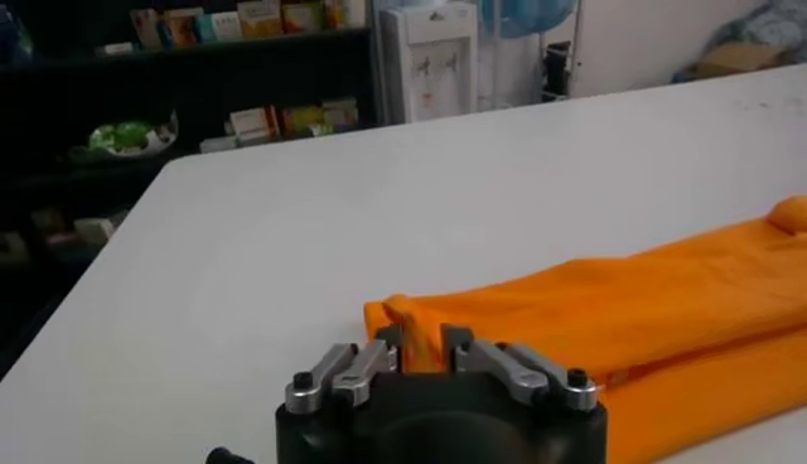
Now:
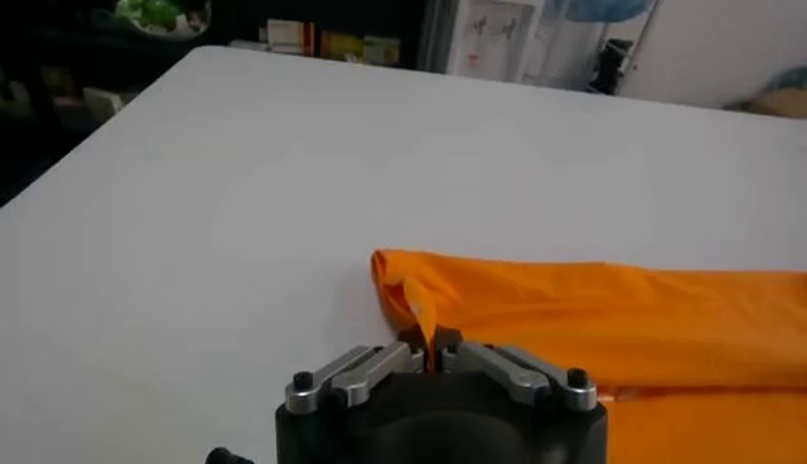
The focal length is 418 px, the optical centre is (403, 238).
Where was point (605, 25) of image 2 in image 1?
[541, 34]
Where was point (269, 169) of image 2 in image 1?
[258, 258]
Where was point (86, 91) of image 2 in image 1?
[76, 223]
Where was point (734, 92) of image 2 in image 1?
[679, 60]
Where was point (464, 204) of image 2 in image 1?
[443, 242]
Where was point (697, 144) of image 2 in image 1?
[646, 124]
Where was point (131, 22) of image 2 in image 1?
[106, 150]
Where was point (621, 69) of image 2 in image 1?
[567, 69]
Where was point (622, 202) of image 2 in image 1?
[588, 198]
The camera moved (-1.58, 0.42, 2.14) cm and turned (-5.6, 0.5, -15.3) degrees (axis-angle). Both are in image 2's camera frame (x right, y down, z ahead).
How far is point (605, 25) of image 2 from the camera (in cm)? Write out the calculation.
In image 1: (541, 34)
Lens distortion: small
Corrected for the turn = (541, 34) rotated by (5.6, -0.5, 15.3) degrees = (600, 28)
Shift in x = 600 - 605 = -5 px, too small to triangulate
Estimated depth ≈ 177.6 cm
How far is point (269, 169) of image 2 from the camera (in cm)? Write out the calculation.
In image 1: (258, 258)
Lens distortion: small
Corrected for the turn = (258, 258) rotated by (5.6, -0.5, 15.3) degrees = (259, 178)
Shift in x = 259 - 269 = -10 px
Pixels from centre = 259 - 403 = -144 px
Depth = (focal length × move right - pixels from centre × move ahead) / shift = (418 × (-1.58) - (-144) × 2.14) / (-10) = (-660.44 - (-308.16)) / (-10) = -352.28 / (-10) = 35.2 cm
